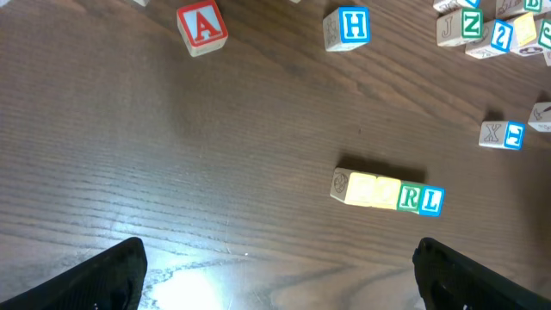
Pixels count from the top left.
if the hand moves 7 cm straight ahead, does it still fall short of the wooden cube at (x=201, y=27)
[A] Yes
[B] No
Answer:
A
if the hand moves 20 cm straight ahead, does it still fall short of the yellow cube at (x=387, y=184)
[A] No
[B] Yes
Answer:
A
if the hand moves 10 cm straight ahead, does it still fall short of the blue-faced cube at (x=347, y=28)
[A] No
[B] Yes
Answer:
B
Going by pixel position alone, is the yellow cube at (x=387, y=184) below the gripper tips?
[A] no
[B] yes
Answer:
A
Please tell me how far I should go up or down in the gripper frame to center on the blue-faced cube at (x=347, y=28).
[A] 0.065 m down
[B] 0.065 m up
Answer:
B
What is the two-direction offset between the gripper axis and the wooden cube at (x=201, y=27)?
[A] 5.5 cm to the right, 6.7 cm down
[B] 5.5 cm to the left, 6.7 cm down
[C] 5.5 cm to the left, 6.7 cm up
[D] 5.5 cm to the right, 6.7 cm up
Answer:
C
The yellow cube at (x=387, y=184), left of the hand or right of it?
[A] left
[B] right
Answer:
B
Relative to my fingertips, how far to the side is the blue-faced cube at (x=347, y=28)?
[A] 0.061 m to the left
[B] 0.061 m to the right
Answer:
B
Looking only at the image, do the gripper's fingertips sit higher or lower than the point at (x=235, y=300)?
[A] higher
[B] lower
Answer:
A
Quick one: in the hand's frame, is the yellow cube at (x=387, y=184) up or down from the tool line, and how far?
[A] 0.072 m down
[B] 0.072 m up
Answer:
A
